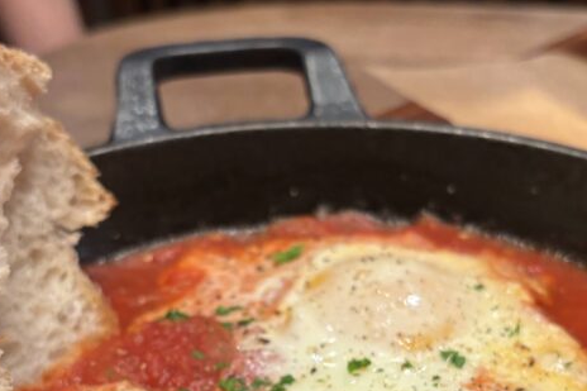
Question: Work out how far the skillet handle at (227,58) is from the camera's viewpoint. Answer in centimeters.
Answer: 51.0 centimeters

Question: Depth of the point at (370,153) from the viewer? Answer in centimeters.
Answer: 51.7 centimeters

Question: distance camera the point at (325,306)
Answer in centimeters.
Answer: 46.8 centimeters

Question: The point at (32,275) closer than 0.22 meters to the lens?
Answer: No

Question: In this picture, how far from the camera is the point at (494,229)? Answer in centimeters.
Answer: 52.3 centimeters

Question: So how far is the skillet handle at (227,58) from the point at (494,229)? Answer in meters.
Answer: 0.106 meters

